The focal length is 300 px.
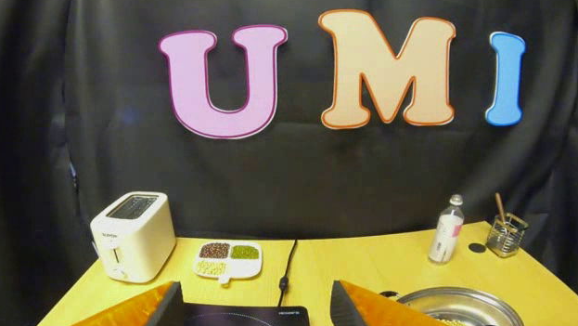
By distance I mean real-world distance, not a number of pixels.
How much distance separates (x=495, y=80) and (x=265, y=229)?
2.546 ft

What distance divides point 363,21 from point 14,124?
3.056 feet

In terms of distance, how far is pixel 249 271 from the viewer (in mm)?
602

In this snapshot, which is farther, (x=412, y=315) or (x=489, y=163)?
(x=489, y=163)

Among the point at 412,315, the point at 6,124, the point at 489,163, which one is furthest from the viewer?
the point at 489,163

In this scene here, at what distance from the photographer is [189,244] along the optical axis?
2.354ft

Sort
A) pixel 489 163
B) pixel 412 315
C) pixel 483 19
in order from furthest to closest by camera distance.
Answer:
pixel 489 163 > pixel 483 19 > pixel 412 315

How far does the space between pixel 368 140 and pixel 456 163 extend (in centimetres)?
27.0

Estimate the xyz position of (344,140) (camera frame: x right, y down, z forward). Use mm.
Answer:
(132, -59, 686)

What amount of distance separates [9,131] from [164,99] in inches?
17.78

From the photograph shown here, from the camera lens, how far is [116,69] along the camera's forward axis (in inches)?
25.37

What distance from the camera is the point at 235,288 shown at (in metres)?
0.556

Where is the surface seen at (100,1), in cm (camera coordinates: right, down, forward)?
(-51.3, -51.6, 58.7)

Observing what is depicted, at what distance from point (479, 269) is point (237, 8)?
910 mm

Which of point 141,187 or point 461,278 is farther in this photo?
point 141,187

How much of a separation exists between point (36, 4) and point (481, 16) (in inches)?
48.31

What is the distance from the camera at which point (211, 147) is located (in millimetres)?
693

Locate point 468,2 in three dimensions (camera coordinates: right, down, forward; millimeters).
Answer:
(499, -476, 574)

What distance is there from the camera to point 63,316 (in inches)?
15.02

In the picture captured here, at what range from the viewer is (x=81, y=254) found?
76.5cm

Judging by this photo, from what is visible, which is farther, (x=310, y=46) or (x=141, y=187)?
(x=141, y=187)

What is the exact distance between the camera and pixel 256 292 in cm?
54.5

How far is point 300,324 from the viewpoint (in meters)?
0.407
